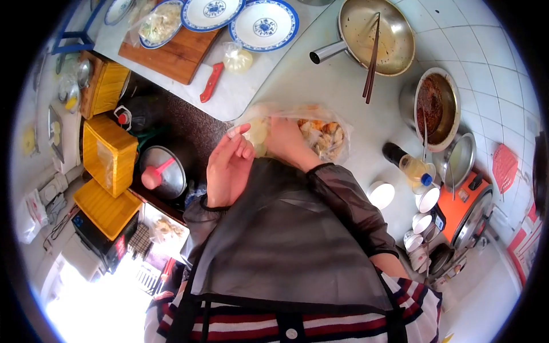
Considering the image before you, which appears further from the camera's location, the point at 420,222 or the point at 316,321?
the point at 420,222

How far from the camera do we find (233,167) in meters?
0.287

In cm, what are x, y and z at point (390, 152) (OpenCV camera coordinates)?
(35.3, -7.3, 47.5)

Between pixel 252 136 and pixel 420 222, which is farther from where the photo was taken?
pixel 420 222

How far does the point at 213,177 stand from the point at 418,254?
104.5 centimetres

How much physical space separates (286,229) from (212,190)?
120 mm

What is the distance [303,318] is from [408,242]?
0.896 m

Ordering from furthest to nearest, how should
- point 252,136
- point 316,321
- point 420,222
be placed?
point 420,222
point 252,136
point 316,321

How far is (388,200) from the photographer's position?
0.567m

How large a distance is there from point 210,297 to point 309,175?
264mm

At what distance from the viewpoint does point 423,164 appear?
1.221 feet

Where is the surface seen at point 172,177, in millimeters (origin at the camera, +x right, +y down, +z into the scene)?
(-713, 13, 1008)

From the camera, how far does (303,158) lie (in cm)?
33.8

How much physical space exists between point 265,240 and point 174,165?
1038 millimetres

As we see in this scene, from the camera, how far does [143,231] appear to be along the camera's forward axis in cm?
93.4

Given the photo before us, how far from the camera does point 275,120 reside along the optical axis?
1.213ft

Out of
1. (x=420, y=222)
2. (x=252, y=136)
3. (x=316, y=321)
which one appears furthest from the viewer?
(x=420, y=222)

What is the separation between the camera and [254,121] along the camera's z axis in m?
0.382

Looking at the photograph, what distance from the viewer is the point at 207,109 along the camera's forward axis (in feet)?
1.461

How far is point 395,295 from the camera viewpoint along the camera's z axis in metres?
0.147

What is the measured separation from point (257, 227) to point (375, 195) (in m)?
0.498

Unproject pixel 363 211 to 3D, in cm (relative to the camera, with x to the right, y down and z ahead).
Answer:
(15.8, 6.7, 30.2)

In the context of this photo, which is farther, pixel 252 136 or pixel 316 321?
pixel 252 136
